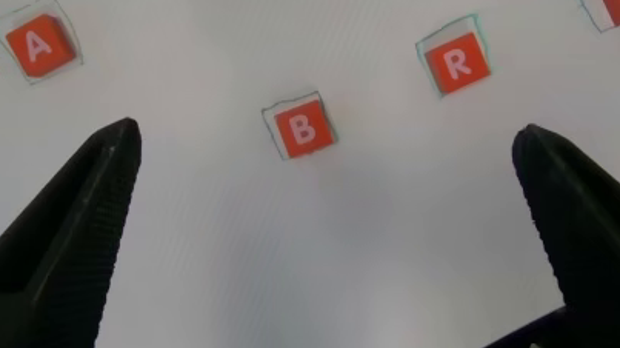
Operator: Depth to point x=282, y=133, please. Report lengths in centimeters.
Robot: 31.4
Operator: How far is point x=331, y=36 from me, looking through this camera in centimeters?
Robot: 32.1
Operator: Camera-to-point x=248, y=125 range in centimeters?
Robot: 32.6
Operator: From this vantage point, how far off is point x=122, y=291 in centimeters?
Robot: 33.8
